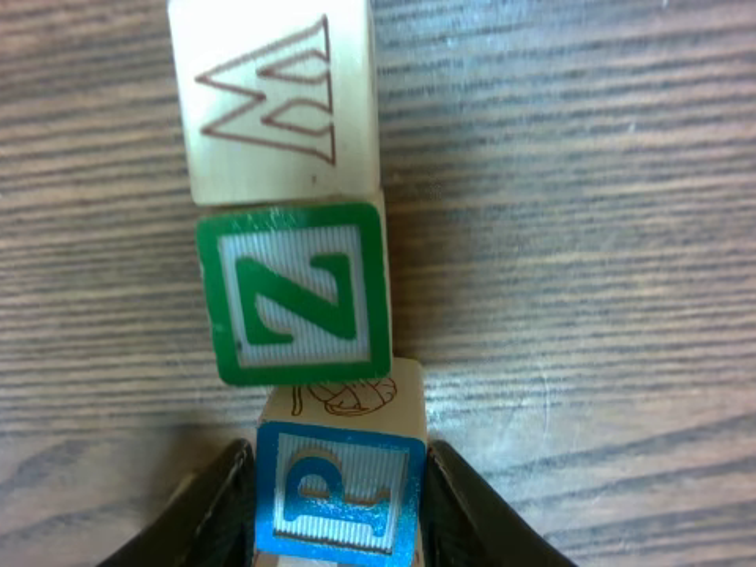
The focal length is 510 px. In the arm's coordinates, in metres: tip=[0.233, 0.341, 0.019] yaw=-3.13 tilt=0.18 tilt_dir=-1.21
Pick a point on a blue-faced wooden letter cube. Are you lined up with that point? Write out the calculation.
Blue-faced wooden letter cube: at (339, 430)
Where the gripper would land: (336, 468)
Gap right in the picture: about 0.001 m
Gap up in the picture: about 0.012 m
Picture right, in the arm's axes = (cos(yaw), sin(yaw)) = (cos(-3.13), sin(-3.13)) = (-1.000, -0.012)
Picture up, in the arm's axes = (-sin(yaw), cos(yaw)) = (0.012, -1.000)
Move = gap right * picture right + gap up * picture up = 0.001 * (-1.000, -0.012) + 0.012 * (0.012, -1.000) = (-0.001, -0.012) m
Target = tip + move = (0.233, 0.341) + (-0.001, -0.012) = (0.232, 0.329) m
Distance to move = sqrt((-0.001)^2 + (-0.012)^2) = 0.012 m
Lined up (within 0.02 m)? 0.012 < 0.02, so yes
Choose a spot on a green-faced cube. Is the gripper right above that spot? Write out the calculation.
Green-faced cube: at (295, 260)
Where the gripper would land: (336, 468)
Gap right in the picture: about -0.007 m
Gap up in the picture: about 0.040 m
Picture right, in the arm's axes = (cos(yaw), sin(yaw)) = (cos(-3.13), sin(-3.13)) = (-1.000, -0.012)
Picture up, in the arm's axes = (-sin(yaw), cos(yaw)) = (0.012, -1.000)
Move = gap right * picture right + gap up * picture up = -0.007 * (-1.000, -0.012) + 0.040 * (0.012, -1.000) = (0.007, -0.040) m
Target = tip + move = (0.233, 0.341) + (0.007, -0.040) = (0.240, 0.301) m
Distance to move = sqrt(0.007^2 + (-0.040)^2) = 0.041 m
Lined up (within 0.02 m)? 0.041 >= 0.02, so no
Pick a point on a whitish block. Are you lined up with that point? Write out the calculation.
Whitish block: at (273, 55)
Where the gripper would land: (336, 468)
Gap right in the picture: about -0.009 m
Gap up in the picture: about 0.071 m
Picture right, in the arm's axes = (cos(yaw), sin(yaw)) = (cos(-3.13), sin(-3.13)) = (-1.000, -0.012)
Picture up, in the arm's axes = (-sin(yaw), cos(yaw)) = (0.012, -1.000)
Move = gap right * picture right + gap up * picture up = -0.009 * (-1.000, -0.012) + 0.071 * (0.012, -1.000) = (0.010, -0.071) m
Target = tip + move = (0.233, 0.341) + (0.010, -0.071) = (0.243, 0.270) m
Distance to move = sqrt(0.010^2 + (-0.071)^2) = 0.072 m
Lined up (within 0.02 m)? 0.072 >= 0.02, so no
